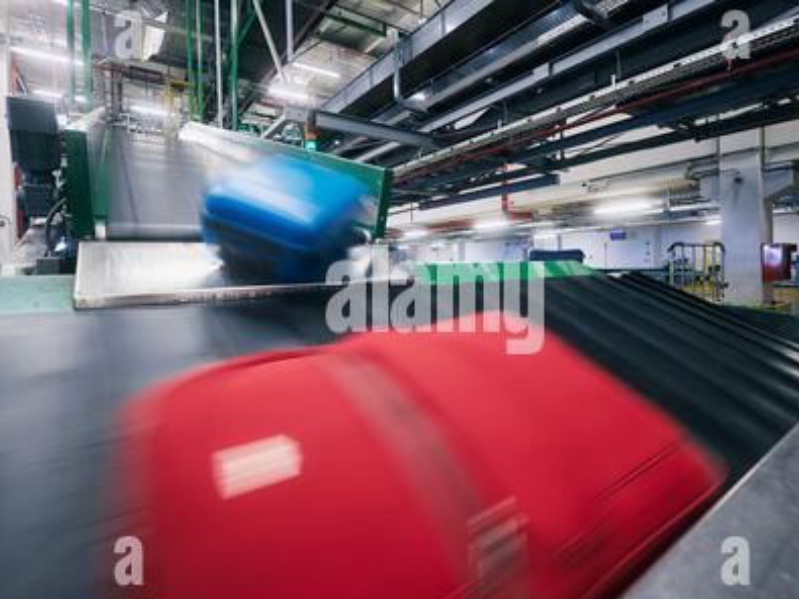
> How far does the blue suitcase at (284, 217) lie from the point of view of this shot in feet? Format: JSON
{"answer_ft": 5.7}
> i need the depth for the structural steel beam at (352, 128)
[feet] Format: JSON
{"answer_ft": 15.9}
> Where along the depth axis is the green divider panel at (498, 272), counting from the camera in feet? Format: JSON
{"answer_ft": 8.2}
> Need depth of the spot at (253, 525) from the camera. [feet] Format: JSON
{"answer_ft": 3.3}
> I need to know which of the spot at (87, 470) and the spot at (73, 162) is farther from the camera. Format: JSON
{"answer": "spot at (73, 162)"}
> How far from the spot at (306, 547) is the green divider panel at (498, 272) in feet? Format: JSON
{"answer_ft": 5.7}
